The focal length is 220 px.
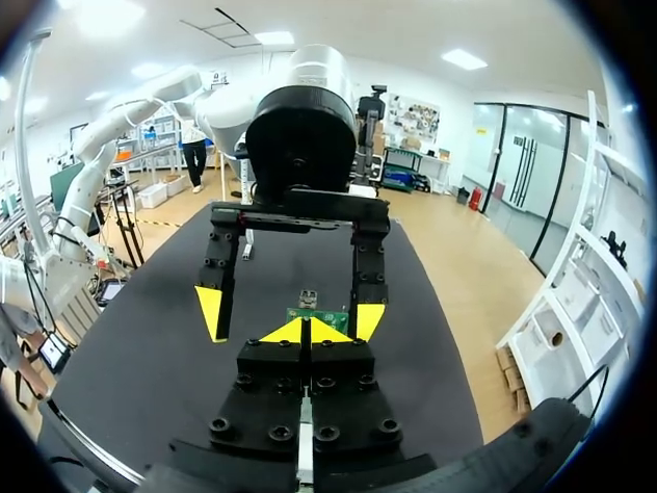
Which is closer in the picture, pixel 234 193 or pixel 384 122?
pixel 234 193

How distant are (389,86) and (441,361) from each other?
4604 millimetres

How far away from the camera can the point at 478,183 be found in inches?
149.65

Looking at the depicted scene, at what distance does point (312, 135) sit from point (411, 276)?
0.45m

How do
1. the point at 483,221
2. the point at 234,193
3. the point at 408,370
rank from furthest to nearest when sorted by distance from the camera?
the point at 483,221, the point at 234,193, the point at 408,370

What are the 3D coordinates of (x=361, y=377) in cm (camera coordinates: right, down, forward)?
(1.2, 4.5, 6.6)

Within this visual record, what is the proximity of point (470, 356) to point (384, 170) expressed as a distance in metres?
3.30

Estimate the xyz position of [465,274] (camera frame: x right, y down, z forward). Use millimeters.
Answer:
(1323, 272, 1815)

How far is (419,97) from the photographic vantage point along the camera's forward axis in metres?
3.40

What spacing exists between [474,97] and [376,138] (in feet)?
9.68

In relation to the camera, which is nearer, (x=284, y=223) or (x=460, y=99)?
(x=284, y=223)

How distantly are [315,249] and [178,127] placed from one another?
5189mm

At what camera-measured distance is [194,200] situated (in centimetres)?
259.2

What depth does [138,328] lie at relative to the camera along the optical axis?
25.4 centimetres

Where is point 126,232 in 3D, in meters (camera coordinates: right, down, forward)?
(-2.197, -0.135, 1.633)

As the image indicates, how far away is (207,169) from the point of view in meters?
3.96

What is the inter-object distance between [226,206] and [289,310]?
0.344 ft

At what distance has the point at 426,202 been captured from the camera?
3.46m

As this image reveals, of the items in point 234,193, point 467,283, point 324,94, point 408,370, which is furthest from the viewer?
point 234,193

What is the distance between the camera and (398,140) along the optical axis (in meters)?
3.89

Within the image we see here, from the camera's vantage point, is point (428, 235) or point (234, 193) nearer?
point (428, 235)

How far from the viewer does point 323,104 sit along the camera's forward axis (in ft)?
0.33

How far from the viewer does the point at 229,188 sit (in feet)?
9.46
